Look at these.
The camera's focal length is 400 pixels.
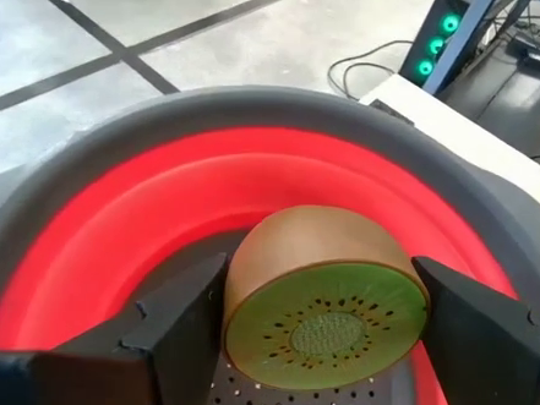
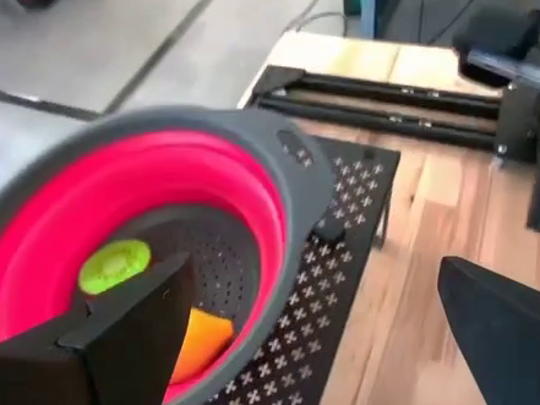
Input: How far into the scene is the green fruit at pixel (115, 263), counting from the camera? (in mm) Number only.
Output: 261
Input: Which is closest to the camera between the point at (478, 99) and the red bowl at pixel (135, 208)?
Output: red bowl at pixel (135, 208)
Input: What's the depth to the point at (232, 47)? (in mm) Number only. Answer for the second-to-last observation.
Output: 2004
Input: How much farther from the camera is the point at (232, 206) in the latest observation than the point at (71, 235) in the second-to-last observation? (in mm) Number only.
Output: 146
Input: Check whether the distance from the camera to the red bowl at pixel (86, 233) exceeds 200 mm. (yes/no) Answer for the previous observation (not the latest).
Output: no
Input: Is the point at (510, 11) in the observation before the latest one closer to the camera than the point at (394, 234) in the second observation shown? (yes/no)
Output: no
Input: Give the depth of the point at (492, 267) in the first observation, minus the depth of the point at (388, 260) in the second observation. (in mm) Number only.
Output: -251
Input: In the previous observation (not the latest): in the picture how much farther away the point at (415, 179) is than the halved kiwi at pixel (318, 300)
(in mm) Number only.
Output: 96
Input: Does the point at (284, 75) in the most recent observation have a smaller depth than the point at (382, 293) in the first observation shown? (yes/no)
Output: no
